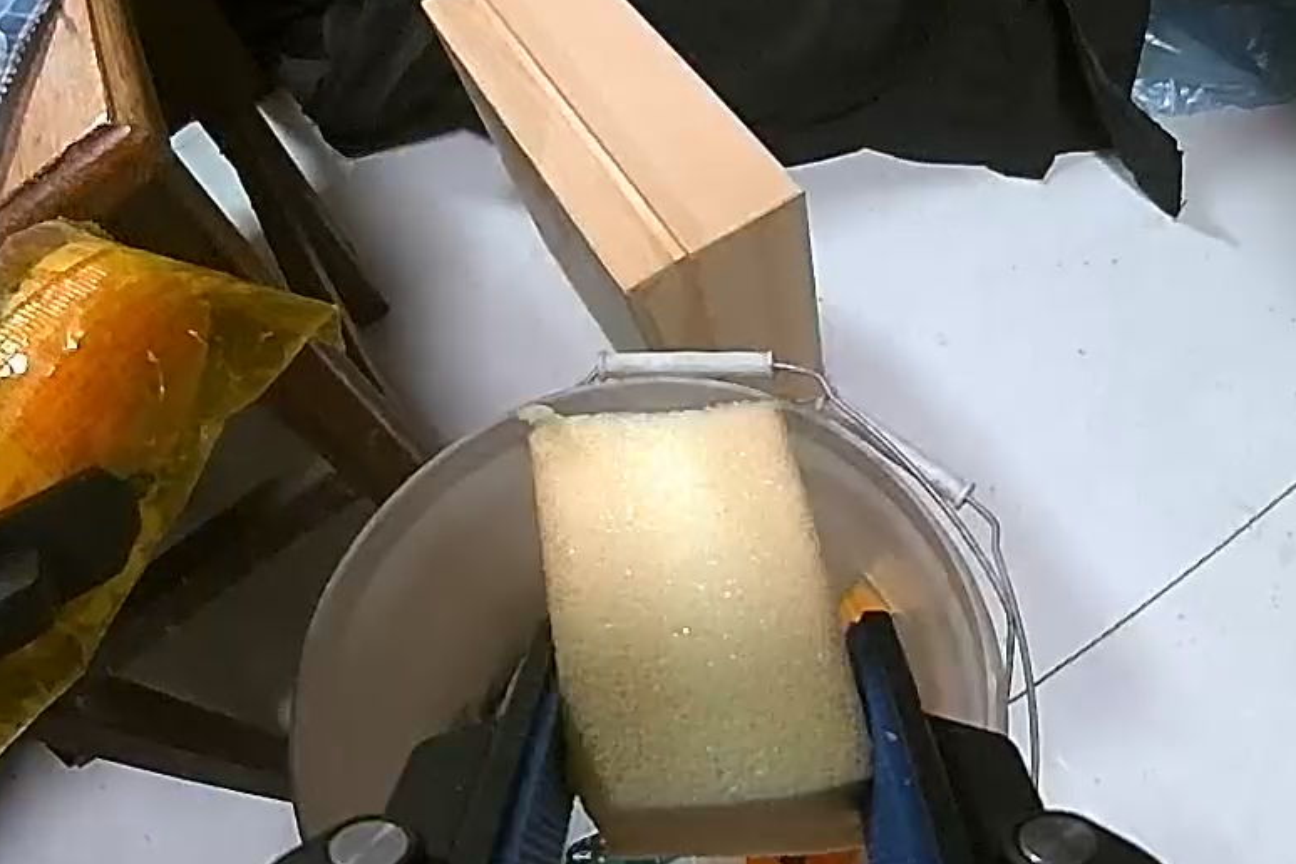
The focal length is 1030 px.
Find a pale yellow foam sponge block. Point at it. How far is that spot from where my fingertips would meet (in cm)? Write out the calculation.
Where the fingertips would meet: at (724, 688), depth ≈ 12.9 cm
Pale yellow foam sponge block: at (692, 608), depth ≈ 10.9 cm
Ahead = object depth − fingertip depth = 10.9 − 12.9 = -2.0 cm
Right of the fingertips ≈ -0.4 cm
Down from the fingertips ≈ -1.5 cm
Straight-line distance = √(ahead² + right² + down²) = √((-2.0)² + (-0.4)² + (-1.5)²) = 2.5 cm
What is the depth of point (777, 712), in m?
0.101
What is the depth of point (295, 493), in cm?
37.1
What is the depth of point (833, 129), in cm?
70.6
